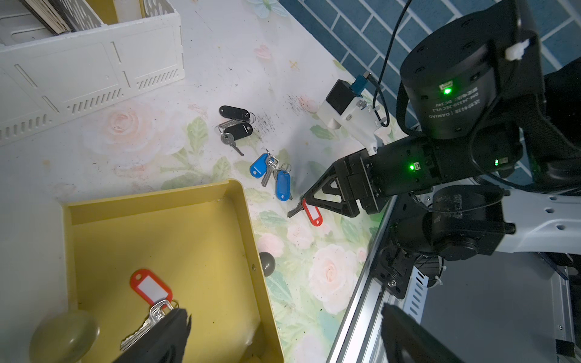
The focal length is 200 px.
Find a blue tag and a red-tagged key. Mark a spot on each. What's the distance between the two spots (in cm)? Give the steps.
Blue tag: pixel (283, 177), depth ~ 32.5 cm
Red-tagged key: pixel (148, 285), depth ~ 22.3 cm
Difference in the image plane ~ 18.9 cm
Depth difference = 32.5 - 22.3 = 10.2 cm
Straight-line distance = sqrt(difference in the image plane**2 + depth difference**2) = sqrt(18.9**2 + 10.2**2) = 21.5 cm
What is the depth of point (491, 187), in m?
0.26
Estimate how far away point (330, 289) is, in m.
0.31
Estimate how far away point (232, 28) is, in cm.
38.8
